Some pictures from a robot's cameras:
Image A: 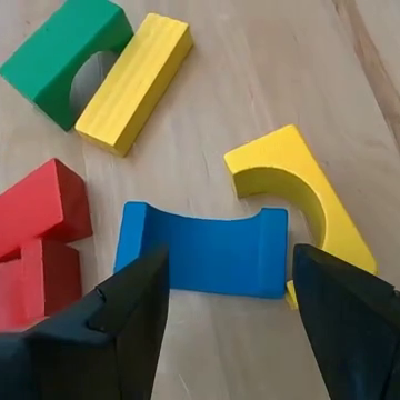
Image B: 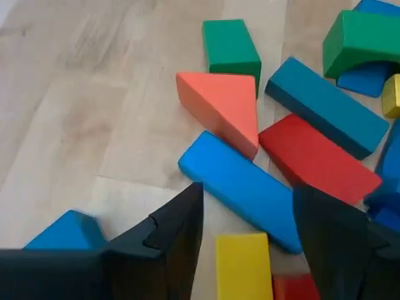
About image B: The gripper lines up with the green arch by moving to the right.
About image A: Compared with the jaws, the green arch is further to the left in the image.
